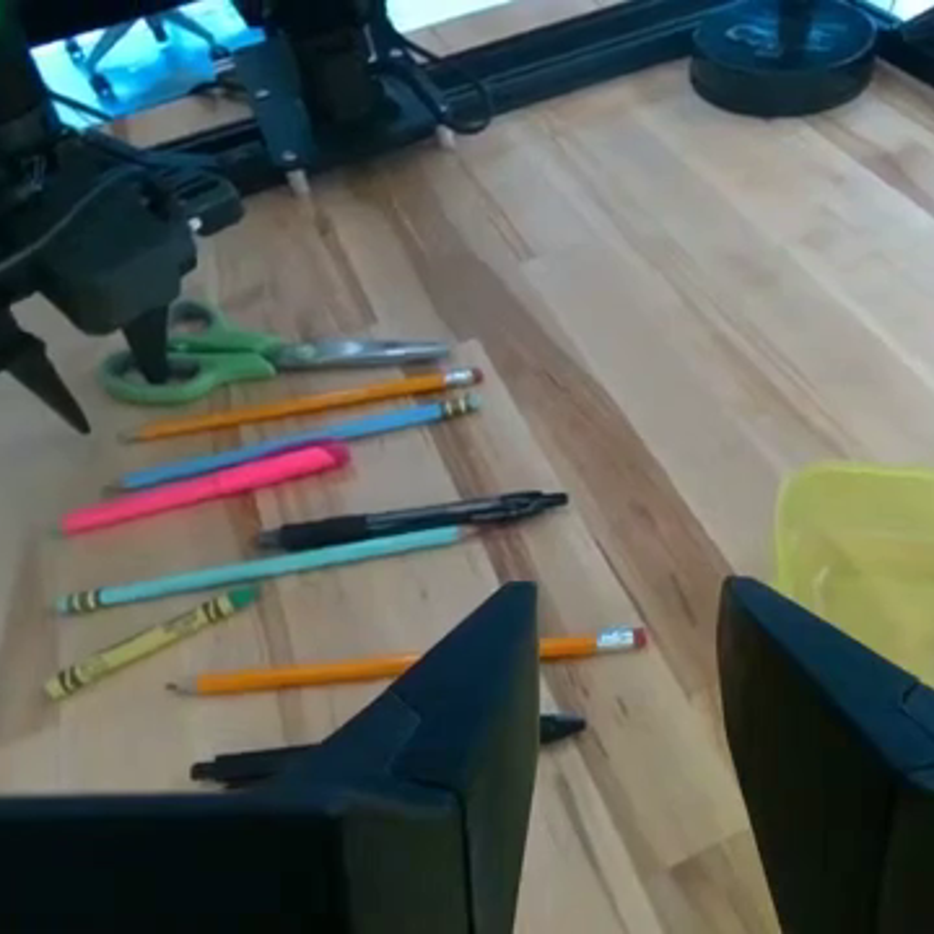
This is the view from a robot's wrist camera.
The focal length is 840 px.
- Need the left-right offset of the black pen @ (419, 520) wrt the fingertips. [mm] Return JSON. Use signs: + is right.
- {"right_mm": -66}
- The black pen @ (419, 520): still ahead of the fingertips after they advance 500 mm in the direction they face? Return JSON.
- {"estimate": false}
